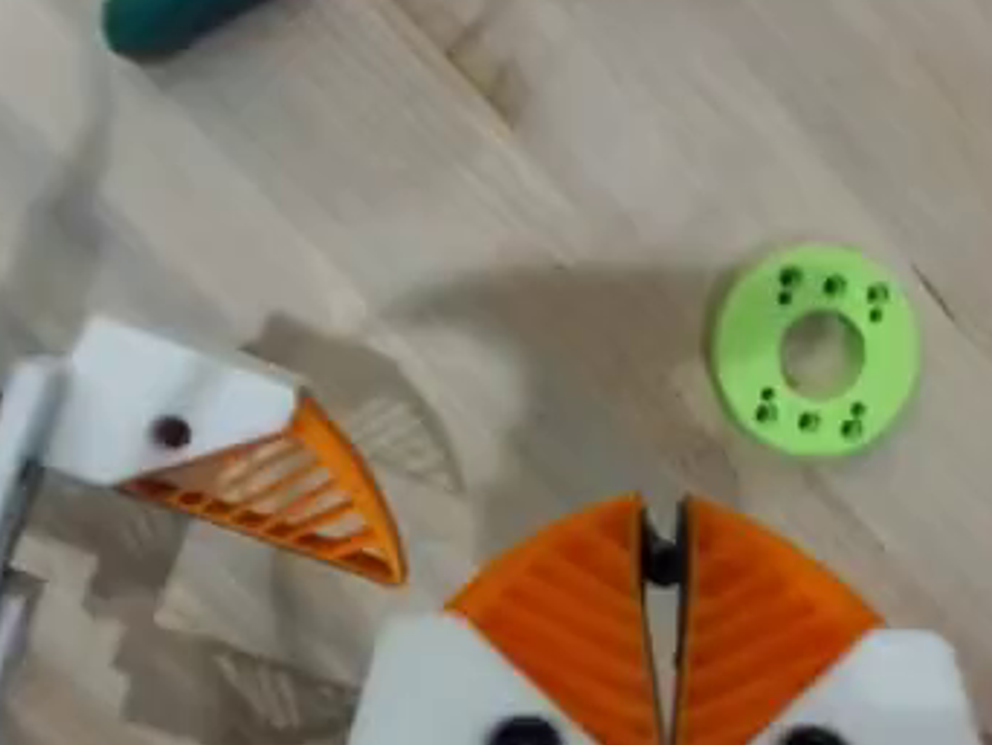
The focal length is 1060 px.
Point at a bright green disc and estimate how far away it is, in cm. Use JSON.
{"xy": [813, 276], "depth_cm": 43.8}
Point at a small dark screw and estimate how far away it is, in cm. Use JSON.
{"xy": [523, 740], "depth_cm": 14.3}
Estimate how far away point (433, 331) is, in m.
0.441
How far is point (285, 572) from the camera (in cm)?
44.8
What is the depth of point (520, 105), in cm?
43.2
